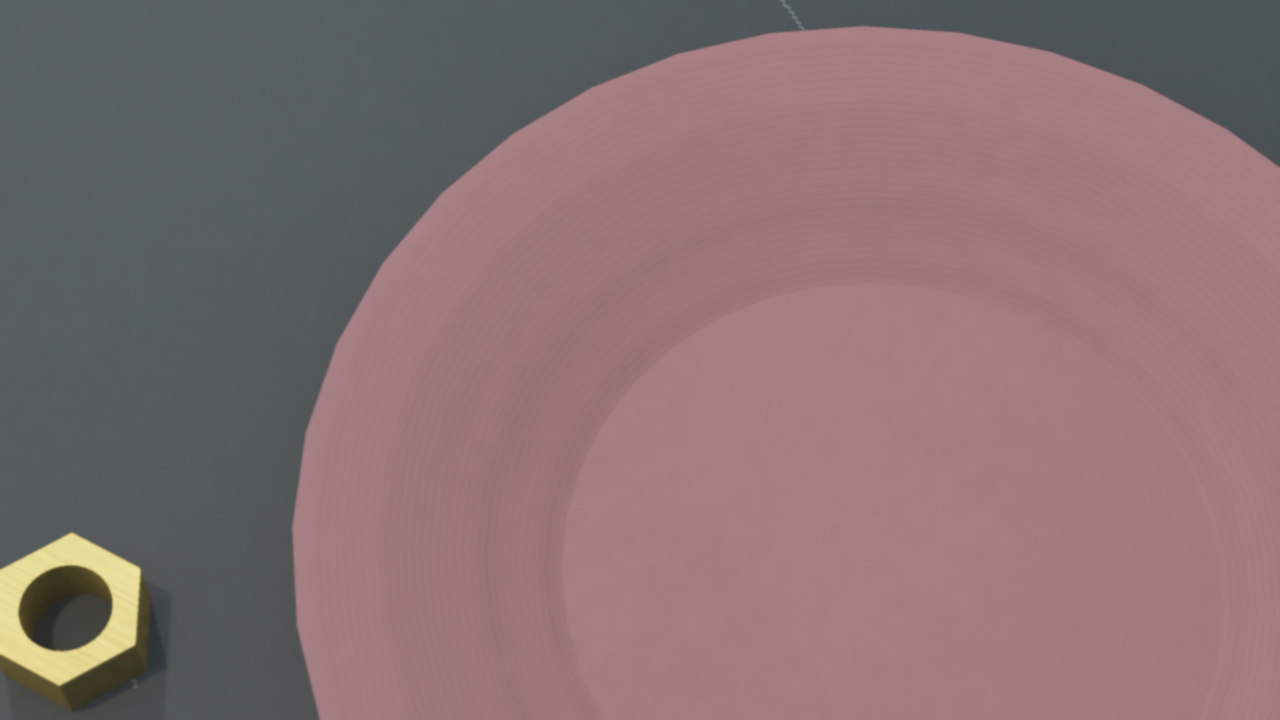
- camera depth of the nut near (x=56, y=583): 33.6 cm
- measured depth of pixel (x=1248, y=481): 34.7 cm
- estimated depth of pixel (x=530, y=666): 33.0 cm
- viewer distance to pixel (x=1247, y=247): 35.6 cm
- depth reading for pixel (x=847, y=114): 36.6 cm
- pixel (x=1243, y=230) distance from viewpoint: 35.6 cm
